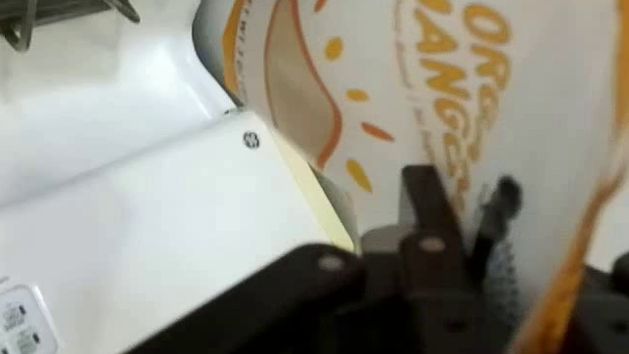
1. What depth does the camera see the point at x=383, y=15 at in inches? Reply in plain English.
The point at x=383, y=15 has a depth from the camera of 6.2 in.
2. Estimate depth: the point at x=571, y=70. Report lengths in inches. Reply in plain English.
The z-distance from the camera to the point at x=571, y=70 is 4.4 in.
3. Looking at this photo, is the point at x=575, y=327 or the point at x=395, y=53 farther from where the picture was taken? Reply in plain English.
When the point at x=575, y=327 and the point at x=395, y=53 are compared by camera distance, the farther is the point at x=395, y=53.
